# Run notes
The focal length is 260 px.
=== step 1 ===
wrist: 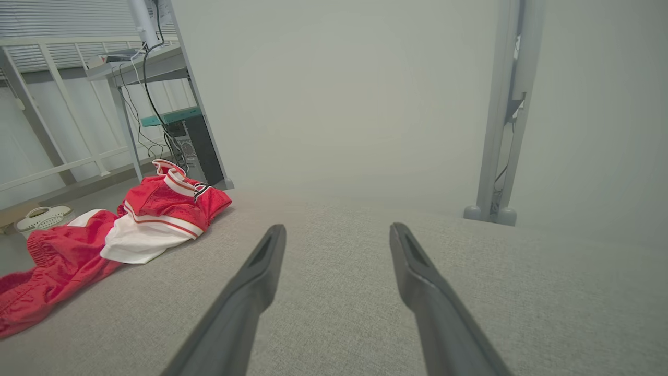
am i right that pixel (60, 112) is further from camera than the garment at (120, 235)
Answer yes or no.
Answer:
Yes
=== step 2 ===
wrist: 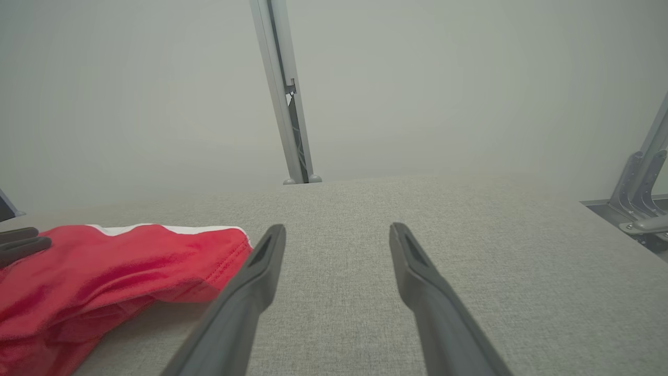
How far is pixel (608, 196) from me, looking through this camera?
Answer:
75.4 cm
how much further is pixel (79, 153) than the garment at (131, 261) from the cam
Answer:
51.8 cm
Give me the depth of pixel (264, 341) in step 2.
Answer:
18.8 cm
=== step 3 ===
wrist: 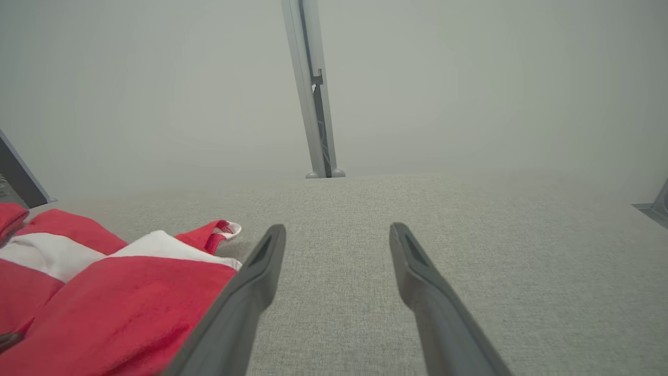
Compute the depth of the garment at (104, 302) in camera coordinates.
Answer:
16.2 cm
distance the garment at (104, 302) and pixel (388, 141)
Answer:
64.4 cm
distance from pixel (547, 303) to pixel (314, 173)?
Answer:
62.2 cm
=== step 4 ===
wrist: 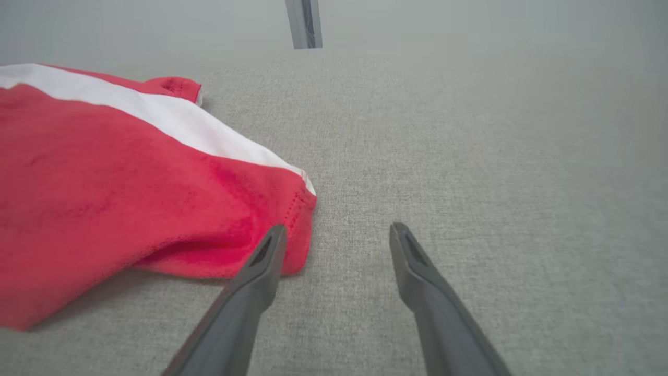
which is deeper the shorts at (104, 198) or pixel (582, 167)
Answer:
Pixel (582, 167)
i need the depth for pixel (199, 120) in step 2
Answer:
67.0 cm
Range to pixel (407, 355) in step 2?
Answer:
17.2 cm
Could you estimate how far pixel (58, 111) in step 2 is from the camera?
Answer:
64.5 cm
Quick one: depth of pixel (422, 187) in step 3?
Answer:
35.7 cm
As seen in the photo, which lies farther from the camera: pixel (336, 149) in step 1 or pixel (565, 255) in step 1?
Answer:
Pixel (336, 149) in step 1
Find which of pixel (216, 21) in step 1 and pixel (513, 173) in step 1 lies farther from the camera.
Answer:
Pixel (216, 21) in step 1
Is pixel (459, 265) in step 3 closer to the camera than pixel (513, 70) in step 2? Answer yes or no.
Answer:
Yes
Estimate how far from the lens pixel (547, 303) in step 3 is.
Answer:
18.4 cm
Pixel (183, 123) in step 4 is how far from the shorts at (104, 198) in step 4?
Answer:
5.9 cm
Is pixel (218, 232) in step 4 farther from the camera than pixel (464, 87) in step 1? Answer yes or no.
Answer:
No
